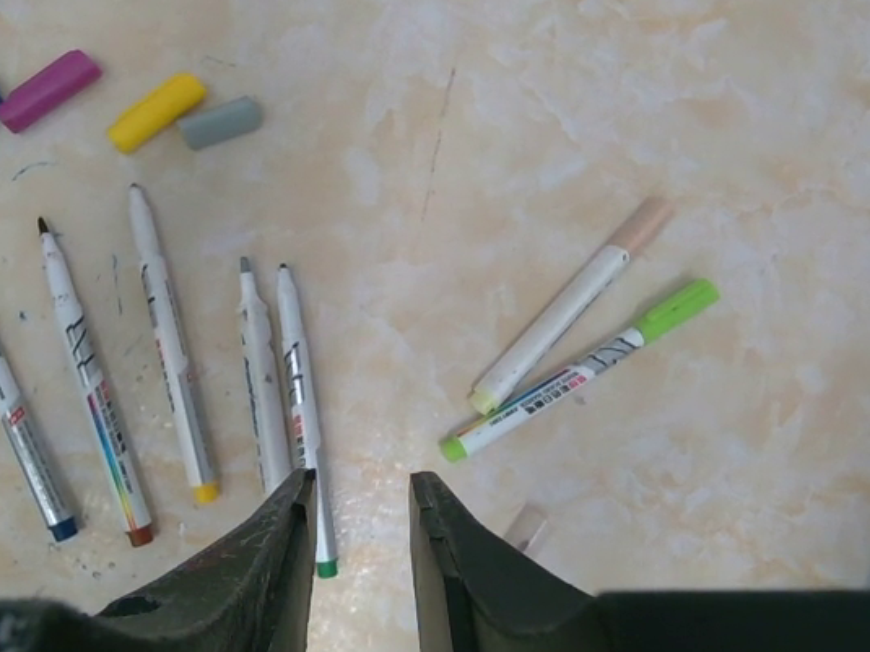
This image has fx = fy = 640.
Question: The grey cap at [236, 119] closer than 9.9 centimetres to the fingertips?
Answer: nope

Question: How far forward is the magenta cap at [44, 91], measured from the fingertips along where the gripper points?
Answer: ~16.5 centimetres

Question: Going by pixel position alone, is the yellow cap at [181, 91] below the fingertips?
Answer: nope

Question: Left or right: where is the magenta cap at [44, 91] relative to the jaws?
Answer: left

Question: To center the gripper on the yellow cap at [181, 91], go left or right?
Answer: left

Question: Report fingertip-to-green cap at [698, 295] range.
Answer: ~20.2 centimetres

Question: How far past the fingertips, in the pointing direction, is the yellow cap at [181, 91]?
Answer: ~17.0 centimetres

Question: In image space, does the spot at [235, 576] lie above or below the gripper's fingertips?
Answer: below

